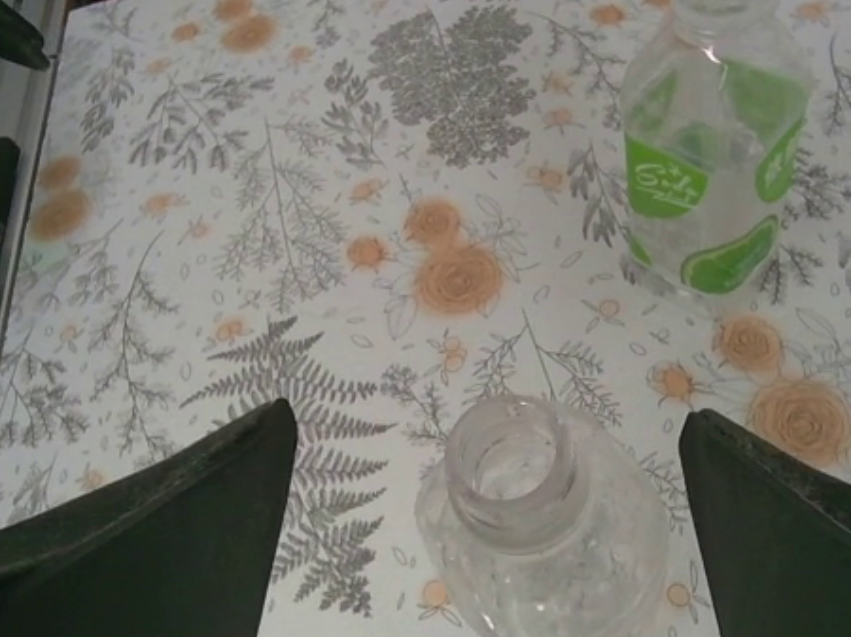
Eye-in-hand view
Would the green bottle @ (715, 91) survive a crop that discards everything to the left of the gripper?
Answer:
yes
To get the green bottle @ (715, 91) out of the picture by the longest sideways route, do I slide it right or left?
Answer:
left
